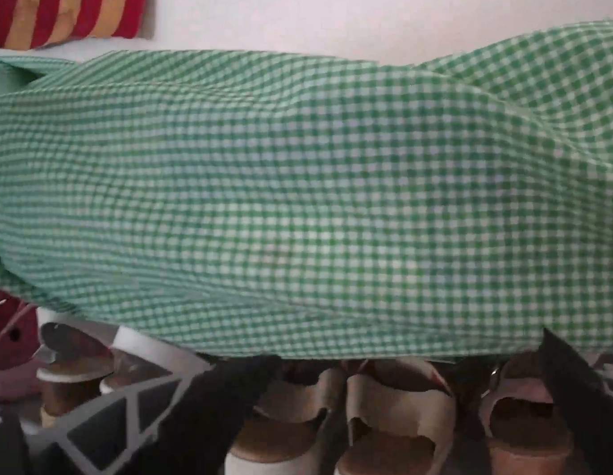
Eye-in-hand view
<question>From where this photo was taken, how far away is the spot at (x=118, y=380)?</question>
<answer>approximately 15 in</answer>
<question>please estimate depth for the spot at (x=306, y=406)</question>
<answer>approximately 13 in</answer>
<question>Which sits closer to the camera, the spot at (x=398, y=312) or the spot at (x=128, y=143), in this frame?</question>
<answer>the spot at (x=398, y=312)</answer>
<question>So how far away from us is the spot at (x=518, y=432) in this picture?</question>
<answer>approximately 11 in</answer>
